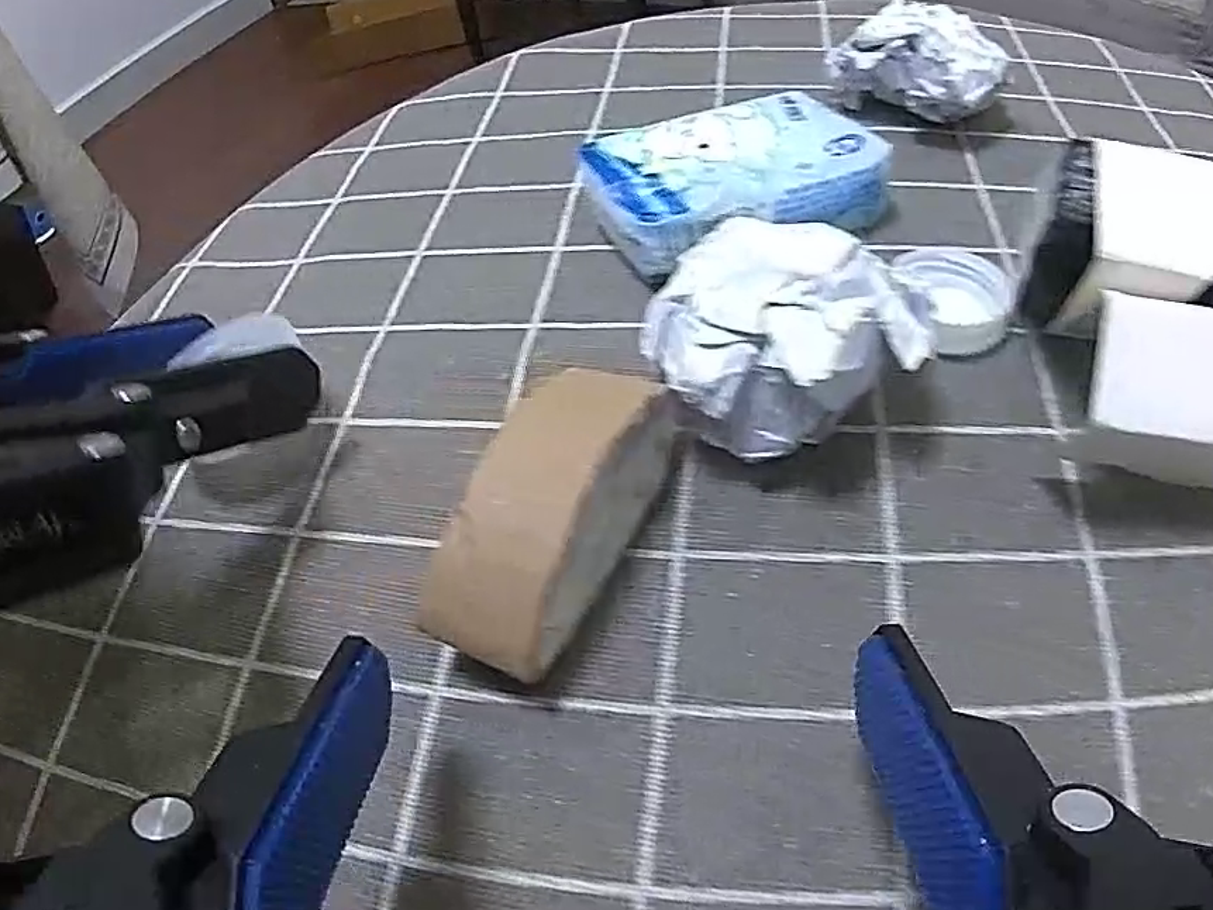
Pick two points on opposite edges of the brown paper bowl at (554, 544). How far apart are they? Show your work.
Physical size ≈ 6.0 cm
Edges: (463, 654), (635, 372)
Apparent size = √((635 − 463)² + (654 − 372)²) = 330 px
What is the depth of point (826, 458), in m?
0.175
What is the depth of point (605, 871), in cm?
12.3
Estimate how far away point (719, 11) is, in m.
0.341
